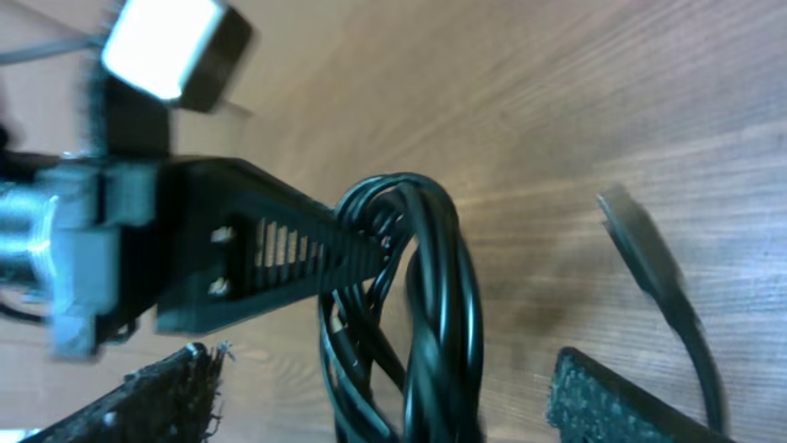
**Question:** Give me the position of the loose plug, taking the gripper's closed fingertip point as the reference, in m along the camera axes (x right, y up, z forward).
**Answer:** [0.138, 0.030, 0.129]

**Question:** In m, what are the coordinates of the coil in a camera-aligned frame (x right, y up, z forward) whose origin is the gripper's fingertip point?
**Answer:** [0.011, 0.015, 0.007]

